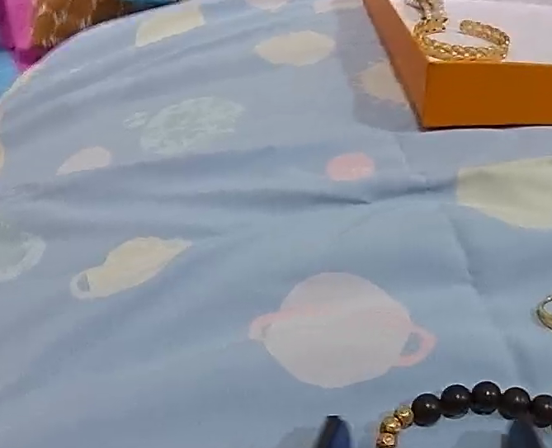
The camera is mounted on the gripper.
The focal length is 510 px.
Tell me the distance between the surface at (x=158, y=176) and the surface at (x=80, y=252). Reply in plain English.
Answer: Best guess: 48 mm.
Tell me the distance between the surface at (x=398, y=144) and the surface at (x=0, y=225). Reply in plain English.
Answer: Best guess: 183 mm.
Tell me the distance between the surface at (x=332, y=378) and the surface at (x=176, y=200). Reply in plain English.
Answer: Best guess: 102 mm.
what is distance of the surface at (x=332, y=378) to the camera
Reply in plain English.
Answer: The surface at (x=332, y=378) sits about 134 mm away.
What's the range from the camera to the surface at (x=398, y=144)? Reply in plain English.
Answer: Roughly 209 mm from the viewpoint.
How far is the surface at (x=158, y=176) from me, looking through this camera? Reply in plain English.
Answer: Depth: 217 mm.
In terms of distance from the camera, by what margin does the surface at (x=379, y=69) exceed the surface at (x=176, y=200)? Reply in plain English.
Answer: That's about 65 mm.
